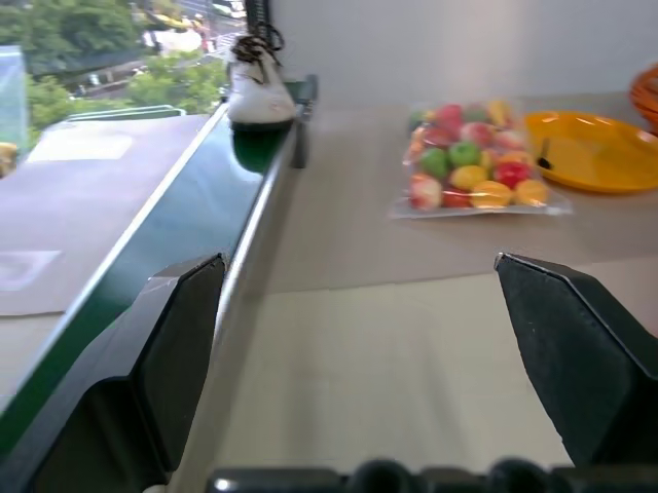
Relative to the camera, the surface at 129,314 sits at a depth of 69 mm.
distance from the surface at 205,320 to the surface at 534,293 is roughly 71 mm
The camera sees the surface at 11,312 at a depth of 294 mm.
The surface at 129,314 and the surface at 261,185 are 253 mm apart.
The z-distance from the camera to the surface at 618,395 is 62 mm.
